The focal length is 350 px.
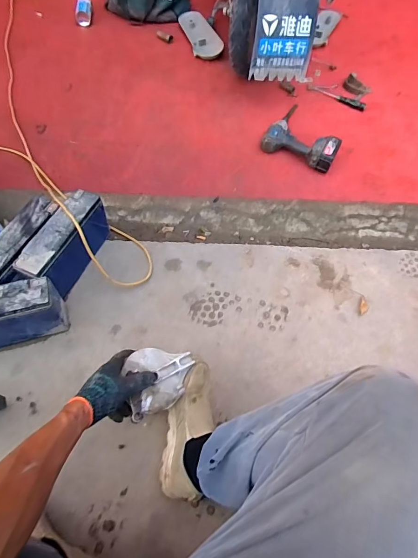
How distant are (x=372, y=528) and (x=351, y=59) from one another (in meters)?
1.779

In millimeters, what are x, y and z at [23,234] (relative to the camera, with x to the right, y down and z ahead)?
(-473, -115, 884)

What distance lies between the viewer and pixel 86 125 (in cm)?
120.1

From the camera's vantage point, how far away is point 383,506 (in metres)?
0.394

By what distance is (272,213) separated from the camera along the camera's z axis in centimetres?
115.5

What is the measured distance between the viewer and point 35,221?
2.954 ft

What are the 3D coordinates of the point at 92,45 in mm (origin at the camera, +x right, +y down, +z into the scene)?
(-497, -999, 1444)

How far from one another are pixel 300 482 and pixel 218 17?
181.2 cm

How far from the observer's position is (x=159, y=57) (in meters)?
1.484

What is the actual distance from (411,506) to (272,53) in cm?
124.6

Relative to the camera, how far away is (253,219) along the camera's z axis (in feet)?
3.759

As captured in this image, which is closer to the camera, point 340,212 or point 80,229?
point 80,229

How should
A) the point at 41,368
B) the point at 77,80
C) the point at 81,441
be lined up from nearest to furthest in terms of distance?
the point at 81,441 → the point at 41,368 → the point at 77,80

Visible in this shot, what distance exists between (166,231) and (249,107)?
2.256ft

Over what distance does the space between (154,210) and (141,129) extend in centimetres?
31.8

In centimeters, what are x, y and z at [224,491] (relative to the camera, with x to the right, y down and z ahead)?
(2.6, 36.8, 64.1)

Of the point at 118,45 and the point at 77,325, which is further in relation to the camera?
the point at 118,45

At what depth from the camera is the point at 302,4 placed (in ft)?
3.459

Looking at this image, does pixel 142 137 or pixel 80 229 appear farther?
pixel 142 137

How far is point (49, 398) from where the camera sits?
0.891 meters

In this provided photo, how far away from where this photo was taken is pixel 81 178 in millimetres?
1129

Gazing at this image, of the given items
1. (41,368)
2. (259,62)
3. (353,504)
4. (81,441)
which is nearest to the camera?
(353,504)

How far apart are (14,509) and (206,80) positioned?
1.461 metres
